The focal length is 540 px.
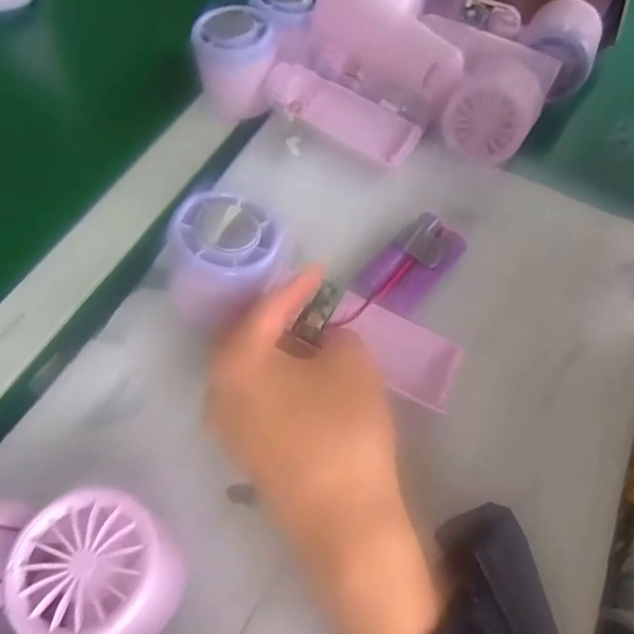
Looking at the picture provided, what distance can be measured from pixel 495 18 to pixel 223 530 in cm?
39.8

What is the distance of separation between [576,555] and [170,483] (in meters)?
0.193

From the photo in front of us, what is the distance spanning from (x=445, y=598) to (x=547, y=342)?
0.570ft

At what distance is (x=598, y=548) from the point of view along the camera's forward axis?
0.829 feet

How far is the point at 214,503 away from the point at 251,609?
0.049m

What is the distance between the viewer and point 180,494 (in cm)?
25.9

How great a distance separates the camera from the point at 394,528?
0.185m

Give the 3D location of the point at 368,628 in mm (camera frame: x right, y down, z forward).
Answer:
(17, 102, 177)

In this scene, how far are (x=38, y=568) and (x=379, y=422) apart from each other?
0.439 feet

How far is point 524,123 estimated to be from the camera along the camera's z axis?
34.9 cm

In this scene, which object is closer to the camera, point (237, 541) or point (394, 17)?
point (237, 541)

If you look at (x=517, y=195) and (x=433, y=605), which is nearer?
(x=433, y=605)

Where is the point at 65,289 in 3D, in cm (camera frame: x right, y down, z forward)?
(-15.2, -1.7, 32.7)

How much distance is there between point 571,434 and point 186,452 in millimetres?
198

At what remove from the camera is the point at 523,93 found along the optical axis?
0.353 metres

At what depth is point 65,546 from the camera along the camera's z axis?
19.8 centimetres

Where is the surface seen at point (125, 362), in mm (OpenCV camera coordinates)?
(-102, 25, 290)

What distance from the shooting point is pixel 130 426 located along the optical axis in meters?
0.270

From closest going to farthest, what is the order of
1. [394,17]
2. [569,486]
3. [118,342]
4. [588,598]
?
[588,598], [569,486], [118,342], [394,17]

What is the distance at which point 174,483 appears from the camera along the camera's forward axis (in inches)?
10.23

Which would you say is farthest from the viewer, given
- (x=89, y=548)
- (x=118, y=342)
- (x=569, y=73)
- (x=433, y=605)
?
(x=569, y=73)

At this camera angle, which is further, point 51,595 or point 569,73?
point 569,73

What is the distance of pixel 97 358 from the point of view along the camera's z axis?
29.3cm
